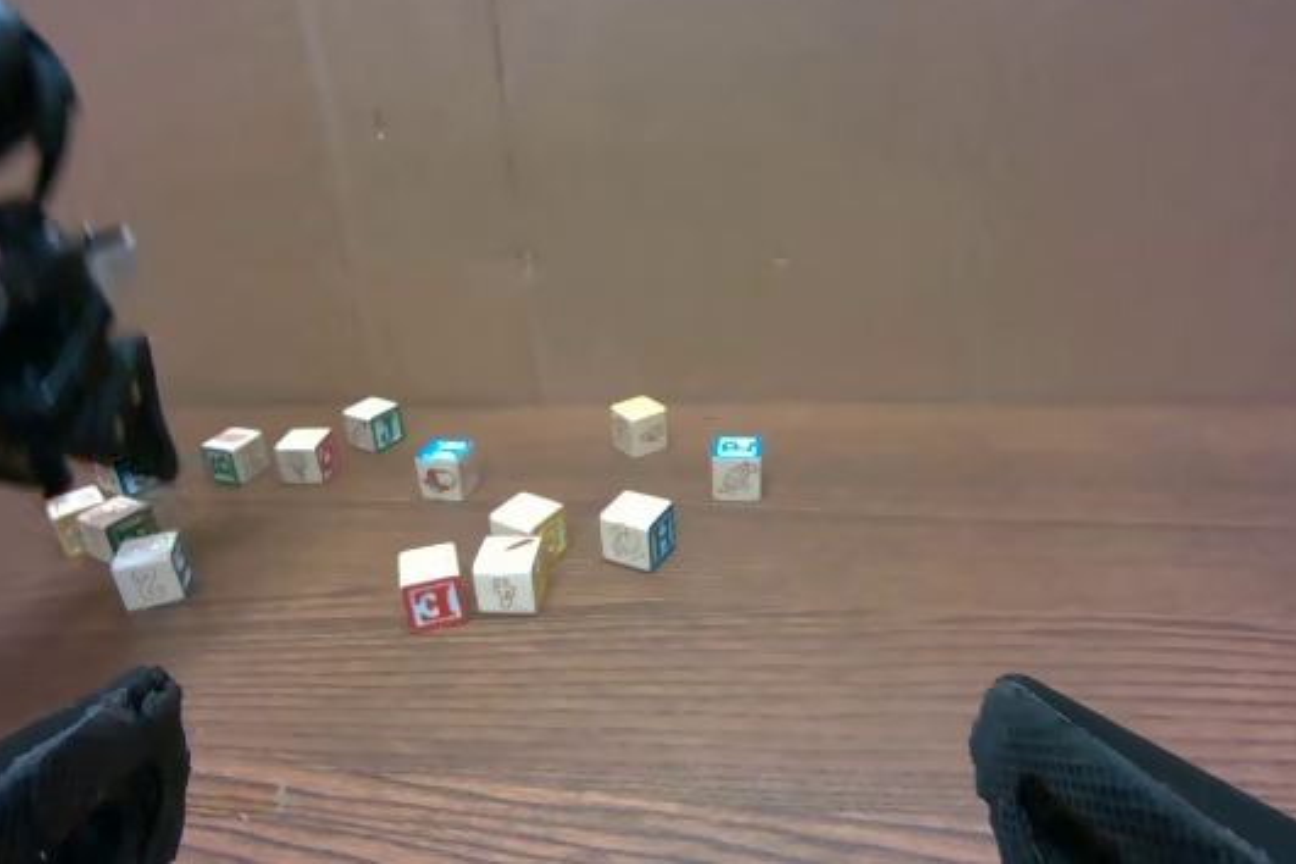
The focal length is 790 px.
- To crop this photo so the pale wooden cube at <640, 513> is cut out but the white cube at <152, 572> stays in, which side should be trimmed: left or right?
(A) left
(B) right
- (B) right
- Suppose the left side of the image were blacked out. Would the white cube at <152, 572> be hidden?
(A) no
(B) yes
- (B) yes
- Suppose the robot picks up the hammer-print cube at <233, 450>, then the pale wooden cube at <640, 513>. Which way does its hand move between the picks, left or right?
(A) right
(B) left
- (A) right
- Is there more horizontal room between the hammer-print cube at <233, 450> and the left edge of the photo than between it and the right edge?
(A) yes
(B) no
- (B) no
